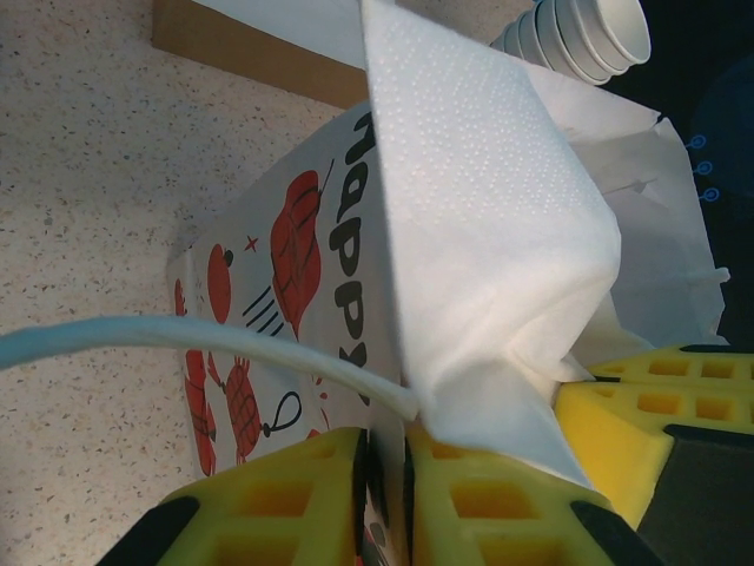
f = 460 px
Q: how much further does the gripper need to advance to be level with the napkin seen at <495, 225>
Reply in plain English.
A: The axial distance from the jaws to the napkin seen at <495, 225> is 1.5 cm.
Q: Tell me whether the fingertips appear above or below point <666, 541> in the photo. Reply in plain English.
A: In the photo, the fingertips are above point <666, 541>.
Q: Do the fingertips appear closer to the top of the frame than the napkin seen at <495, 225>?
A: No.
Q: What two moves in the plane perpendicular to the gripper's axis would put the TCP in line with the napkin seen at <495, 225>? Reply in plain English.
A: The alignment correction needed for the napkin seen at <495, 225> in the tool frame is 2.1 cm right and 4.3 cm up.
